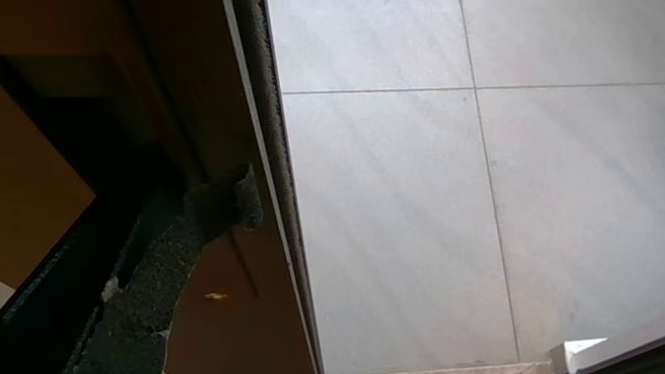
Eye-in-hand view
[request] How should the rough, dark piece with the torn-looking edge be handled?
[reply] Hold it gently and avoid pulling at its ragged edge, as it may tear or crumble further.
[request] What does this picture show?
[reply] A tilted view shows a pale tiled floor on the right, with a dark brown, glossy-looking panel and a rough blackish shape on the left.
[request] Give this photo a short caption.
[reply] Pale floor tiles beside a dark panel
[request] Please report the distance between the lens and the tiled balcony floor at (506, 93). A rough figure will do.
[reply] Around 1.4 metres.
